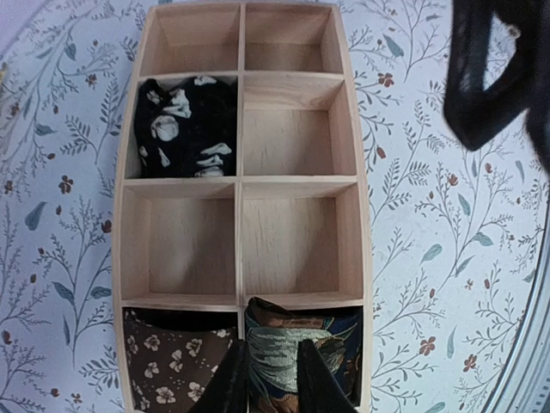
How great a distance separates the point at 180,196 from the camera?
8.15 inches

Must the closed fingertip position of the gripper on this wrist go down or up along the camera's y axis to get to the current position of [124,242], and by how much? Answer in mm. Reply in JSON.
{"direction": "up", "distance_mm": 27}

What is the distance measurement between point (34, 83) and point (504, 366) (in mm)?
596

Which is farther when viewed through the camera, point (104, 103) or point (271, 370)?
point (104, 103)

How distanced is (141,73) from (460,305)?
328 millimetres

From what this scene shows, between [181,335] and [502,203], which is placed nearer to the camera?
[181,335]

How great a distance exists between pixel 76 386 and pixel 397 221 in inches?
12.56

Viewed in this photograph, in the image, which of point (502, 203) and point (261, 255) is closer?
point (261, 255)

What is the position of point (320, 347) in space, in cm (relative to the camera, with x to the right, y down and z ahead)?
(2.4, 7.3, 13.4)

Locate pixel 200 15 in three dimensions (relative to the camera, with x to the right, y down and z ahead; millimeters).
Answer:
(-61, -158, 208)

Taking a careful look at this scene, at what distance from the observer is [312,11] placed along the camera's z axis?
0.21 meters

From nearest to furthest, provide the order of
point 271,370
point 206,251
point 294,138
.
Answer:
point 271,370
point 206,251
point 294,138

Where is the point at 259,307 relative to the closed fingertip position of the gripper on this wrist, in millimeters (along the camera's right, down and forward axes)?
(-7, 1, 48)

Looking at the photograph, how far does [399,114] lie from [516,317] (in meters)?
0.25

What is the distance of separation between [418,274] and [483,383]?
0.513ft

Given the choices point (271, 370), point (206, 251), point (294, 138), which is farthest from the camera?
point (294, 138)

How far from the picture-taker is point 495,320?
219mm

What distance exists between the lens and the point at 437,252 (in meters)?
0.23

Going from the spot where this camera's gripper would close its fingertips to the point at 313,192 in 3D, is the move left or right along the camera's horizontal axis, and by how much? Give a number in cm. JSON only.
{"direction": "right", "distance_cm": 2.8}

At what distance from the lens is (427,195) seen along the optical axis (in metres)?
0.24

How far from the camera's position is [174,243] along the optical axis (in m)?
0.21

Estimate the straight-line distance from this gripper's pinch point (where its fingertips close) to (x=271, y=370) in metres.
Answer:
0.05

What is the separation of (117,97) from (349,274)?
0.25 meters

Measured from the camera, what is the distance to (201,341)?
139 millimetres

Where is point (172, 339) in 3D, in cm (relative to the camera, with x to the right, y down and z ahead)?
(-5.2, 7.1, 13.5)

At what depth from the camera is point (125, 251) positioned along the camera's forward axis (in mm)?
166

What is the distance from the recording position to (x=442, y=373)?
20.8 centimetres
